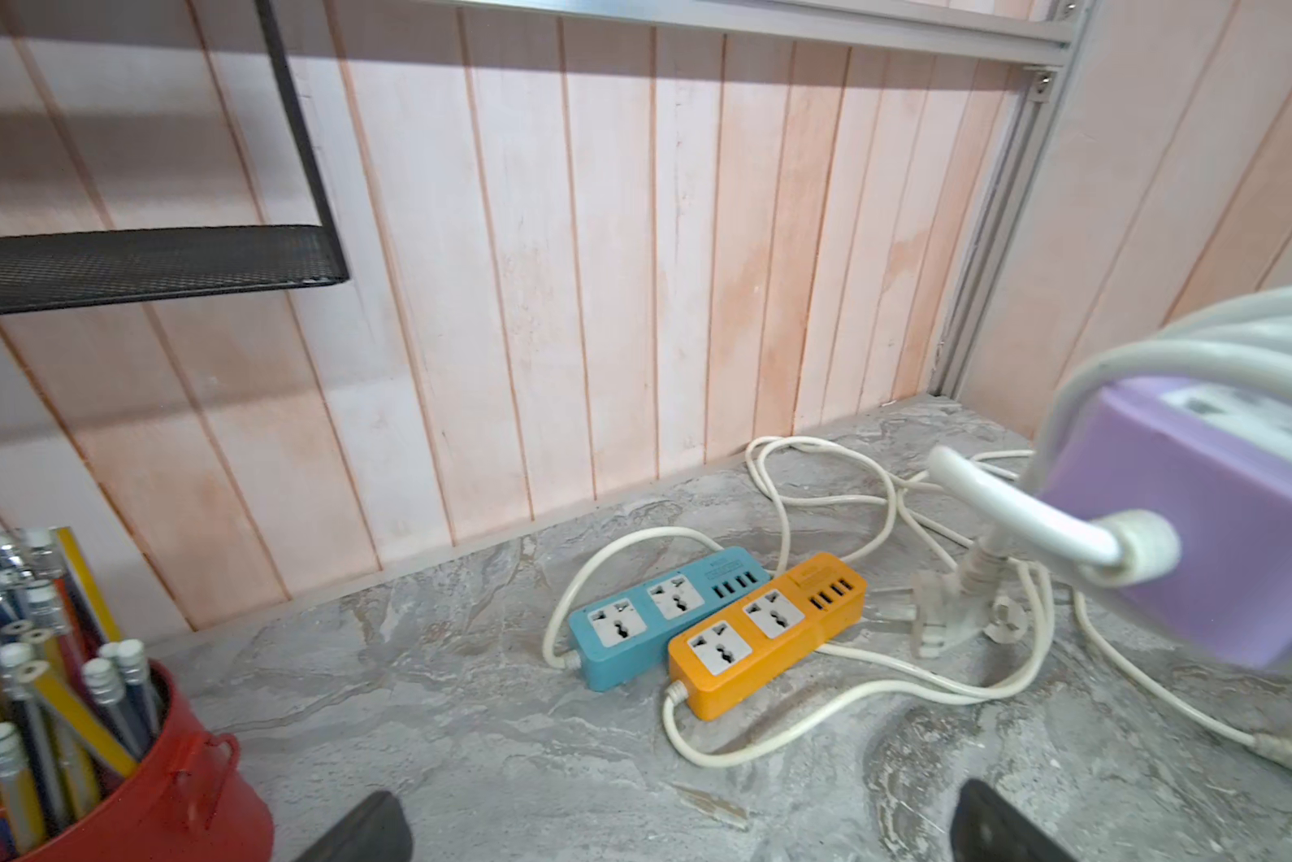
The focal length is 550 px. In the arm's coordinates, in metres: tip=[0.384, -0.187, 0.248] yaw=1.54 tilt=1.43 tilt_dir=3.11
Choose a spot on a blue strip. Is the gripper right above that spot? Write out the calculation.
Blue strip: pixel (656, 607)
Where the gripper would land: below the picture
Error right in the picture ≈ -0.014 m
Error up in the picture ≈ 0.242 m
Picture right, in the arm's axes = (cos(yaw), sin(yaw)) = (cos(1.54), sin(1.54)) = (0.031, 1.000)
Picture up, in the arm's axes = (-sin(yaw), cos(yaw)) = (-1.000, 0.031)
Move = error right × picture right + error up × picture up = -0.014 × (0.031, 1.000) + 0.242 × (-1.000, 0.031) = (-0.242, -0.006) m
Goal = tip + move = (0.384, -0.187) + (-0.242, -0.006) = (0.142, -0.193) m
Distance to move = √((-0.242)² + (-0.006)²) = 0.242 m
Lined up (within 0.02 m)? 0.242 ≥ 0.02, so no
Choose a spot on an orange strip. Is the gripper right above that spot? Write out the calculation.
Orange strip: pixel (766, 632)
Where the gripper would land: below the picture
Error right in the picture ≈ 0.064 m
Error up in the picture ≈ 0.217 m
Picture right, in the arm's axes = (cos(yaw), sin(yaw)) = (cos(1.54), sin(1.54)) = (0.031, 1.000)
Picture up, in the arm's axes = (-sin(yaw), cos(yaw)) = (-1.000, 0.031)
Move = error right × picture right + error up × picture up = 0.064 × (0.031, 1.000) + 0.217 × (-1.000, 0.031) = (-0.215, 0.071) m
Goal = tip + move = (0.384, -0.187) + (-0.215, 0.071) = (0.169, -0.116) m
Distance to move = √((-0.215)² + 0.071²) = 0.226 m
Lined up (within 0.02 m)? 0.226 ≥ 0.02, so no
